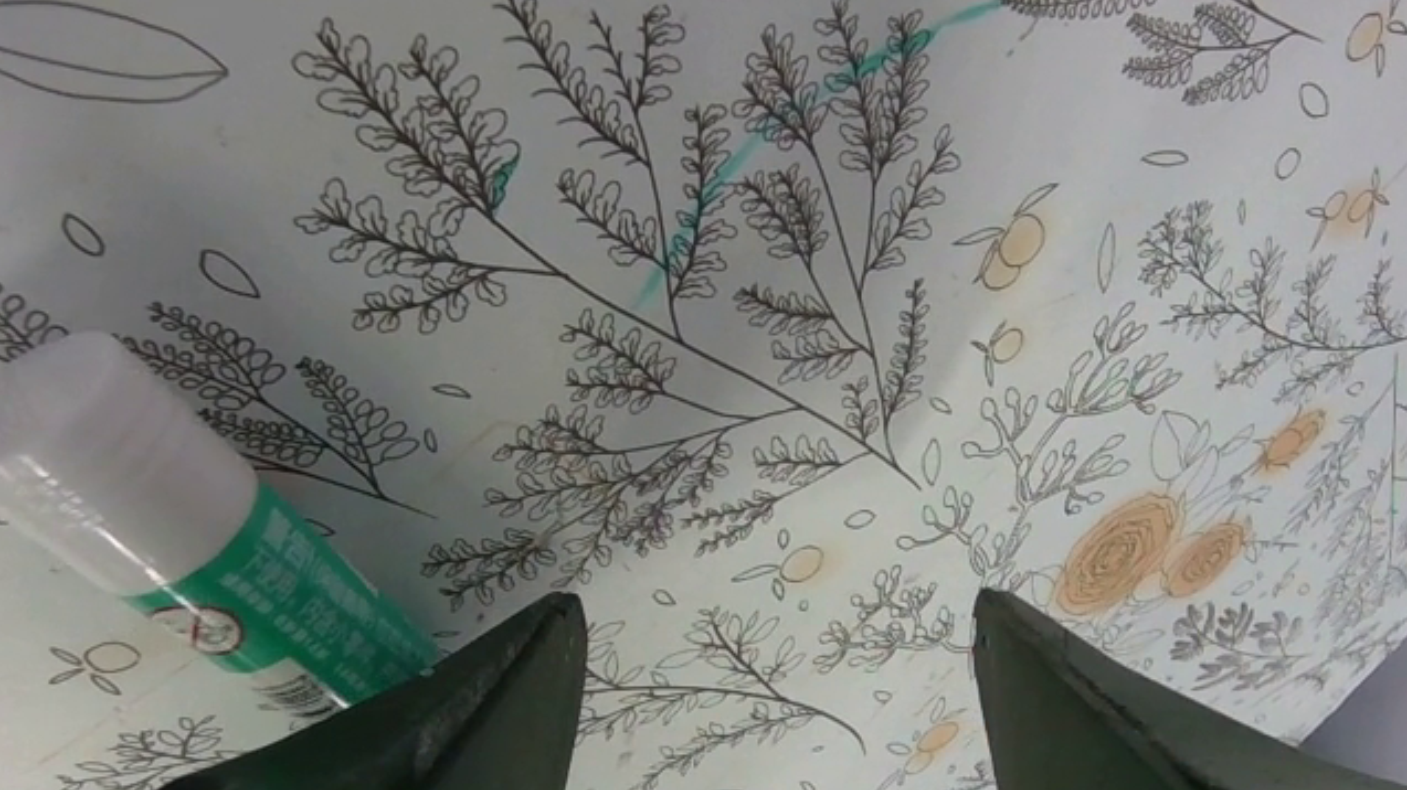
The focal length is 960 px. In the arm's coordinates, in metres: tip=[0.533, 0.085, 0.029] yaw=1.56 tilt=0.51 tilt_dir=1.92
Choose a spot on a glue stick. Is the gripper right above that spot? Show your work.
Glue stick: pixel (73, 444)
Spot straight below the gripper: (718, 527)
Offset right in the image ≈ -0.074 m
Offset up in the image ≈ 0.055 m
Image right, in the arm's axes = (cos(yaw), sin(yaw)) = (cos(1.56), sin(1.56)) = (0.011, 1.000)
Image up, in the arm's axes = (-sin(yaw), cos(yaw)) = (-1.000, 0.011)
Move = offset right · image right + offset up · image up = -0.074 · (0.011, 1.000) + 0.055 · (-1.000, 0.011) = (-0.056, -0.073) m
Target = tip + move = (0.533, 0.085) + (-0.056, -0.073) = (0.477, 0.012) m
Distance to move = √((-0.056)² + (-0.073)²) = 0.092 m
Lined up (within 0.02 m)? 0.092 ≥ 0.02, so no
